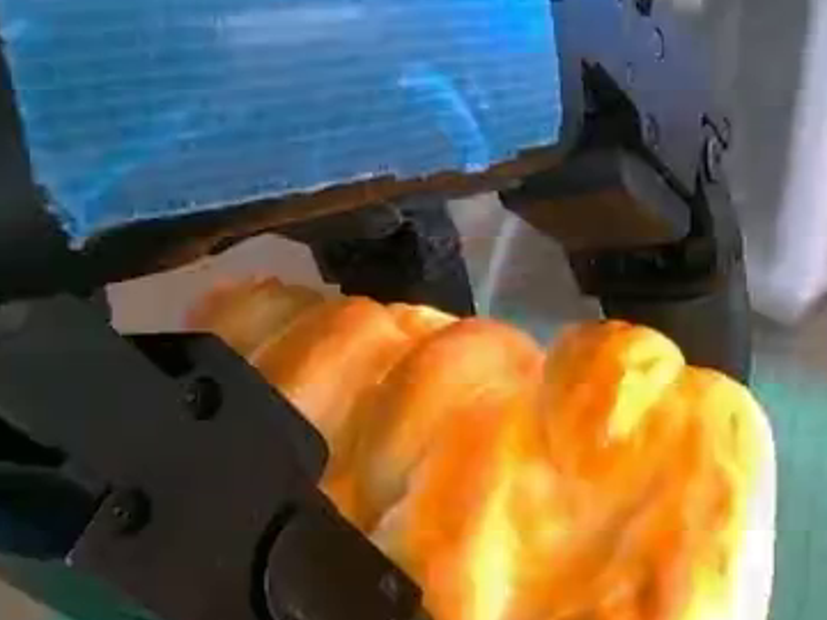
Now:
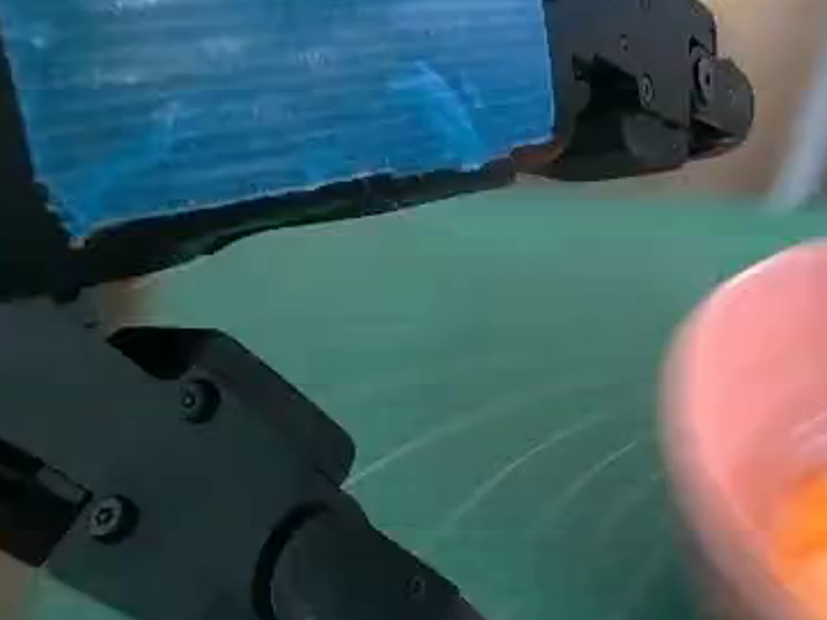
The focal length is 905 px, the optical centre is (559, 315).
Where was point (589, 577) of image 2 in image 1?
out of view
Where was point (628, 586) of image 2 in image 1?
out of view
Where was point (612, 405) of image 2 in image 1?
out of view
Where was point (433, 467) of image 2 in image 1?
out of view
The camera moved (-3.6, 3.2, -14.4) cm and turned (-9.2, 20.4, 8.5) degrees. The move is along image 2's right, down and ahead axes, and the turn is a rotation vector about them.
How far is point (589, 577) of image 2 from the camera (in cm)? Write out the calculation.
Same point in image 1: out of view, so can't triangulate
Estimated depth ≈ 32.5 cm
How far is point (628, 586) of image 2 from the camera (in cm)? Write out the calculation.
Same point in image 1: out of view, so can't triangulate
Estimated depth ≈ 32.5 cm
